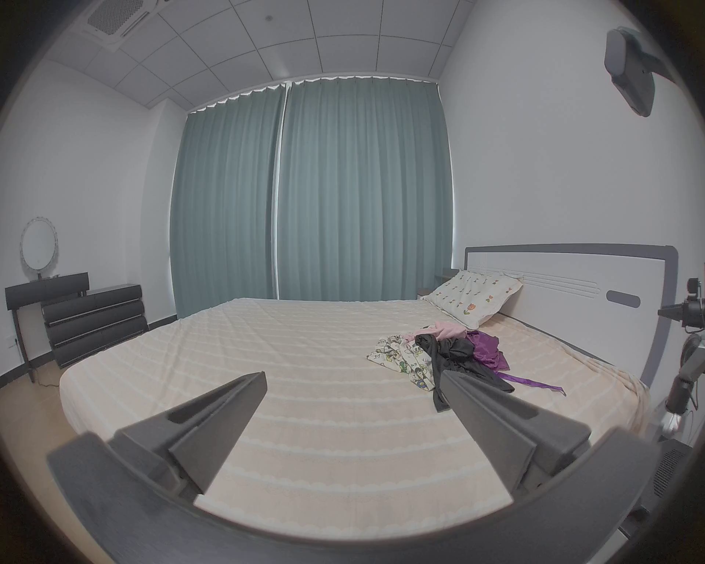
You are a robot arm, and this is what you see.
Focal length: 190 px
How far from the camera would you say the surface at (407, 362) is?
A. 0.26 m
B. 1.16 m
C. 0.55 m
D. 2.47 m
C
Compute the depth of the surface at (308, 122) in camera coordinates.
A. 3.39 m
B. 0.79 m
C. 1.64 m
C
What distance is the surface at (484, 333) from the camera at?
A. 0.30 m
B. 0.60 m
B
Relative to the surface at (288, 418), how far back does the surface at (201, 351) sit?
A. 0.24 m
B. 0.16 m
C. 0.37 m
A
